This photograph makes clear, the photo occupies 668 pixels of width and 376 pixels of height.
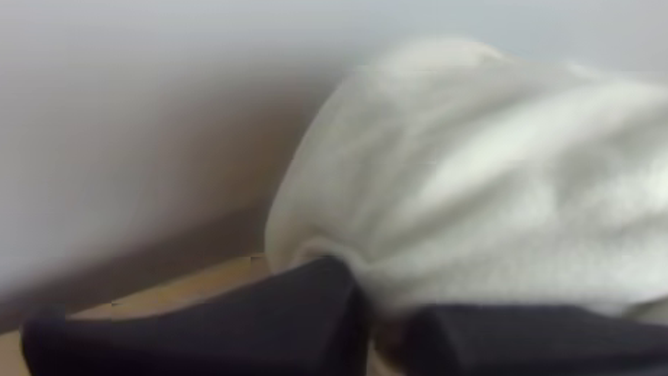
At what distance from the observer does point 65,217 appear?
1.502 feet

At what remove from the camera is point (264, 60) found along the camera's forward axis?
1.214ft

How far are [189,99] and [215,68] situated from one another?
0.117 feet

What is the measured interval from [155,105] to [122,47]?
0.058 meters

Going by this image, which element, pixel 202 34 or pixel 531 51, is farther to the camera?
pixel 531 51

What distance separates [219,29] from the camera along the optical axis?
34.5 cm

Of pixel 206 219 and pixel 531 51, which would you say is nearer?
pixel 531 51

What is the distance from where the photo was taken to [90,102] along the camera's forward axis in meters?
0.370

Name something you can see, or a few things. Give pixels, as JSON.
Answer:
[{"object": "white cloth", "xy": [591, 193]}]

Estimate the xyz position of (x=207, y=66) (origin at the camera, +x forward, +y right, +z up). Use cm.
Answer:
(36.6, -9.8, 9.1)

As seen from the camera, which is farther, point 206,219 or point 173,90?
point 206,219

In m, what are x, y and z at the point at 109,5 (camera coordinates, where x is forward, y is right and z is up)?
(0.314, -0.164, 0.124)

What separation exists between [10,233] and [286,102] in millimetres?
346

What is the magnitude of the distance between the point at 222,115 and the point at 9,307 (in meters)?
0.446

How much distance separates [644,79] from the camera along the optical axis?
43.9cm

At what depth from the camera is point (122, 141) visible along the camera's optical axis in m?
0.403

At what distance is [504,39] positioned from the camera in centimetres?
38.6

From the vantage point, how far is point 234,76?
376 millimetres
